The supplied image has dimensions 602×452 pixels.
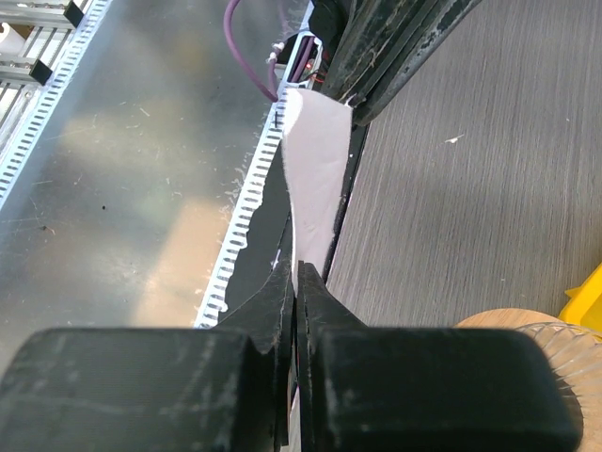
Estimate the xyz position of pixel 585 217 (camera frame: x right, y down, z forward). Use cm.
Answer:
(29.3, -0.8, 37.7)

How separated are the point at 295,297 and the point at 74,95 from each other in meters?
0.601

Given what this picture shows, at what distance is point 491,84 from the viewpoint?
0.441 metres

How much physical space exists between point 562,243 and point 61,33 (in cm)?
77.4

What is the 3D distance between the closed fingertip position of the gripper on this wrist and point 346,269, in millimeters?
259

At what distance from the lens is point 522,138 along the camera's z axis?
41.4 centimetres

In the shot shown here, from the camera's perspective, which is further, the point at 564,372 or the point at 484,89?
the point at 484,89

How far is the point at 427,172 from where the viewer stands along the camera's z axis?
42.1 cm

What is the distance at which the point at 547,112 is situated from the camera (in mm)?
418

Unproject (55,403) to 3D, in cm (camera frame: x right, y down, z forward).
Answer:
(-2.0, 1.5, 3.0)

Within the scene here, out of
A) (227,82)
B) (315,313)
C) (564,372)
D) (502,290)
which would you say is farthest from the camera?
(227,82)

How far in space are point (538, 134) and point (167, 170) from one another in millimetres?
449

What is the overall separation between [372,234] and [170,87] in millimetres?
356

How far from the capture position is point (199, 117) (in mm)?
497

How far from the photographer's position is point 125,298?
43.4 cm

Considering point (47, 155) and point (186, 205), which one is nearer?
point (186, 205)

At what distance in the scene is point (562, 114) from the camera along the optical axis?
41.5 cm

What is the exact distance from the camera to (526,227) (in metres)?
0.384

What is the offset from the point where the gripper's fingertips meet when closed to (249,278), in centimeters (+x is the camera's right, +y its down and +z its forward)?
(-5.7, 4.1, 26.6)

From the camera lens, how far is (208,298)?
41.7 centimetres

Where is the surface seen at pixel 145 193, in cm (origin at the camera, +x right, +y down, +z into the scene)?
(-20.3, -4.2, 47.4)

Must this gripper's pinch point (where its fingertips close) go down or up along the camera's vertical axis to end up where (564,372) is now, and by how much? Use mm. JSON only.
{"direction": "down", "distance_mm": 70}

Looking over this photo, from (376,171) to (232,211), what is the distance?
0.177m

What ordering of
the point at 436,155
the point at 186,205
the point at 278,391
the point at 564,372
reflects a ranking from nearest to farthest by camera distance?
the point at 278,391, the point at 564,372, the point at 436,155, the point at 186,205

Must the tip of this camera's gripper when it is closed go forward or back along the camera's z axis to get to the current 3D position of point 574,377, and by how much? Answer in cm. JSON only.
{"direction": "forward", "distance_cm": 6.7}

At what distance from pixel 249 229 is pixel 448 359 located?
40.8 centimetres
